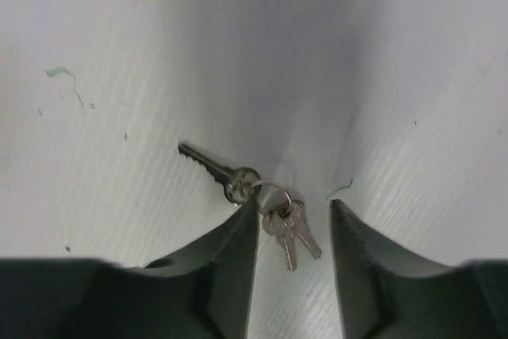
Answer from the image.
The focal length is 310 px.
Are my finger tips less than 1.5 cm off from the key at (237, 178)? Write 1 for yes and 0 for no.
0
